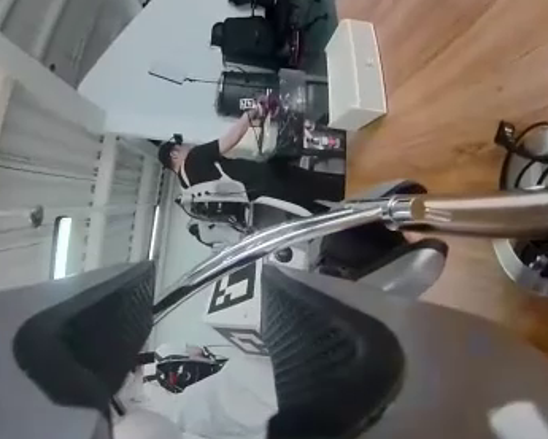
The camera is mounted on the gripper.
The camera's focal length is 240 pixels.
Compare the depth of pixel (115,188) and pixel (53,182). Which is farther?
Pixel (115,188), it's more distant.
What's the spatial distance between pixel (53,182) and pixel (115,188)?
~1.53 meters
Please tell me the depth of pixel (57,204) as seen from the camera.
I'd say 2.03 meters.
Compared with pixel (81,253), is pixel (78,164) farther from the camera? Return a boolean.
False
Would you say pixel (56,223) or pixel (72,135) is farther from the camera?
Probably pixel (72,135).
